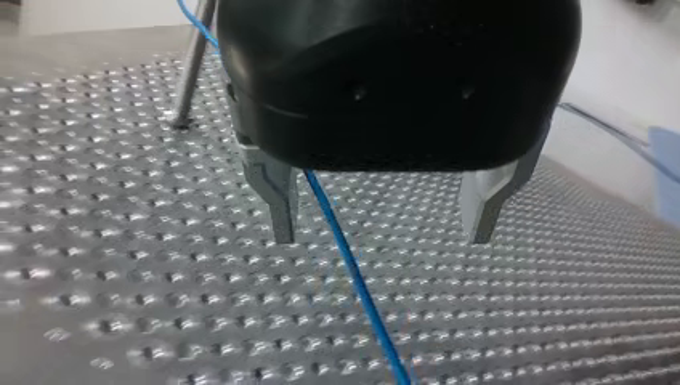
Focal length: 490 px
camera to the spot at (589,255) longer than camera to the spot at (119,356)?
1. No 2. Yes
2.
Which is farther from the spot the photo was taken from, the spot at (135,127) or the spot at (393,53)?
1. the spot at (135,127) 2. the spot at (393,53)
1.
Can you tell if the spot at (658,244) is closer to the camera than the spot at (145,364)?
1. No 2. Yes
1.
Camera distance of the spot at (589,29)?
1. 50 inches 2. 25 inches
1.
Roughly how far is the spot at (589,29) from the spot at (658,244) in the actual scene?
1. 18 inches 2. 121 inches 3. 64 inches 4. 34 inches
4.
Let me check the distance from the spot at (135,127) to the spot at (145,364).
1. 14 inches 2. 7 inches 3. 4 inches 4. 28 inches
2.
